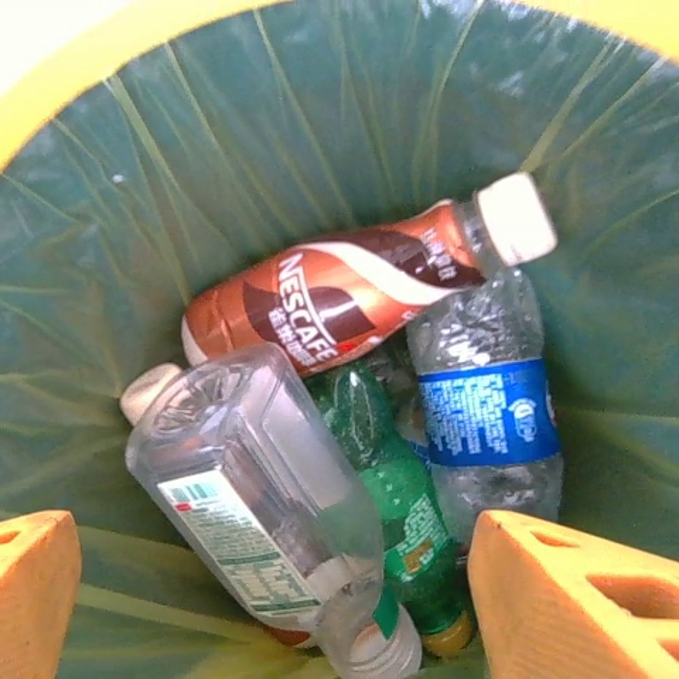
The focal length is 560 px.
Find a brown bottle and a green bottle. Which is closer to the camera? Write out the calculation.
Brown bottle: at (345, 297), depth ≈ 22.1 cm
Green bottle: at (402, 525), depth ≈ 25.0 cm
Depths: 22.1 < 25.0
Answer: brown bottle
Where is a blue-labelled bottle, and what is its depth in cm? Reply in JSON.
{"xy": [487, 410], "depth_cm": 23.1}
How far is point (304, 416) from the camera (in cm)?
20.4
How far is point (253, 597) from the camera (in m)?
0.20
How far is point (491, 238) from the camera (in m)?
0.20
